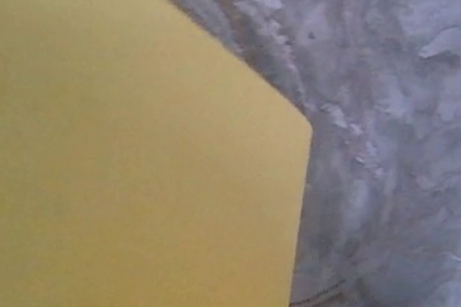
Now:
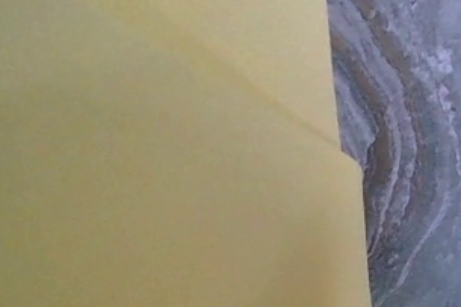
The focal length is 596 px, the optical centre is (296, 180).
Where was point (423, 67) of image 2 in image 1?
[249, 1]
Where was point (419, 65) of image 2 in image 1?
[243, 0]
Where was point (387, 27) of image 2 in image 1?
out of view
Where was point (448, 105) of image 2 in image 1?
[282, 39]
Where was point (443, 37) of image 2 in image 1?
out of view
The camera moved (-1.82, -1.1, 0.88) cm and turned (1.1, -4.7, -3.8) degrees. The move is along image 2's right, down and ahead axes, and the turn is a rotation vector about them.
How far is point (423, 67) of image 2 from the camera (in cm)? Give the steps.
Same point in image 1: (249, 1)
Lens distortion: small
With the camera's turn undone = (249, 1) rotated by (-1.1, 4.7, 3.8) degrees = (310, 13)
Shift in x = 310 - 423 = -113 px
Pixels from centre = 310 - 296 = 14 px
Depth = (focal length * move right - pixels from centre * move ahead) / shift = (596 * (-1.82) - 14 * 0.88) / (-113) = (-1084.72 - 12.32) / (-113) = -1097.04 / (-113) = 9.7 cm
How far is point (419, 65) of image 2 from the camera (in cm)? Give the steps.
Same point in image 1: (243, 0)
Lens distortion: small
With the camera's turn undone = (243, 0) rotated by (-1.1, 4.7, 3.8) degrees = (304, 11)
Shift in x = 304 - 419 = -115 px
Pixels from centre = 304 - 296 = 8 px
Depth = (focal length * move right - pixels from centre * move ahead) / shift = (596 * (-1.82) - 8 * 0.88) / (-115) = (-1084.72 - 7.04) / (-115) = -1091.76 / (-115) = 9.5 cm
